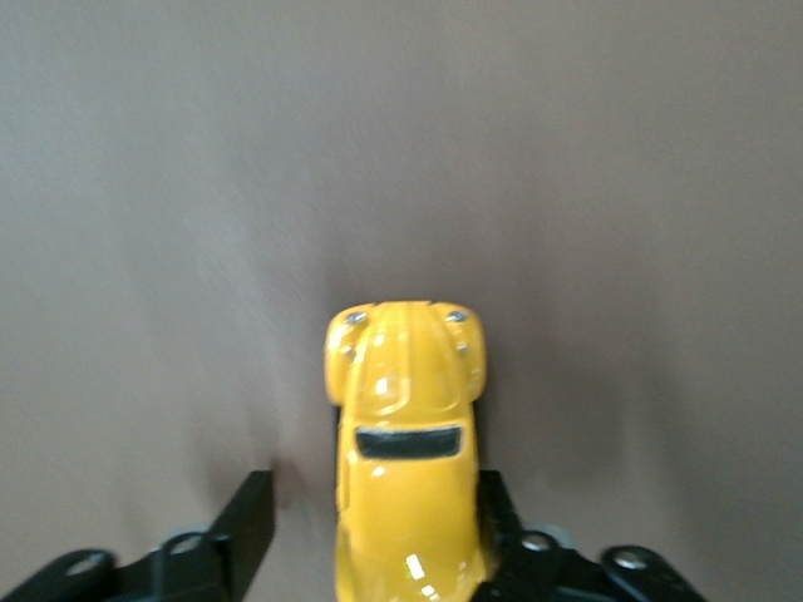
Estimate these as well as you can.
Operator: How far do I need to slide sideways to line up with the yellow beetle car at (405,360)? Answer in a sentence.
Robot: The off-center distance of the yellow beetle car at (405,360) from the gripper centerline is 0.4 in to the right.
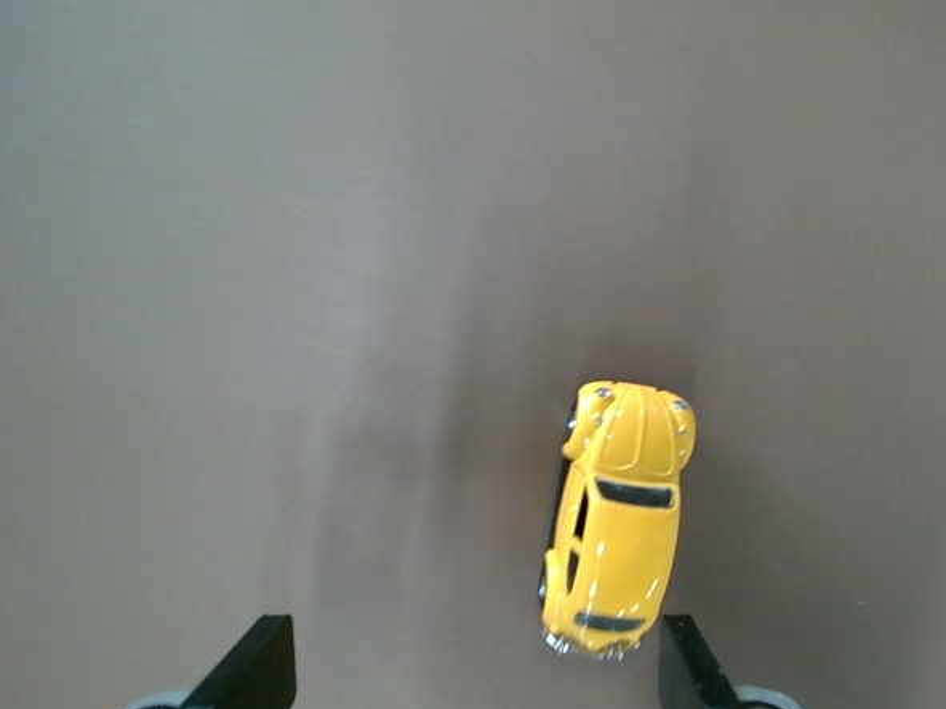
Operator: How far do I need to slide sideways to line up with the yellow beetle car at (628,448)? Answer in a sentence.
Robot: The off-center distance of the yellow beetle car at (628,448) from the gripper centerline is 2.0 in to the right.
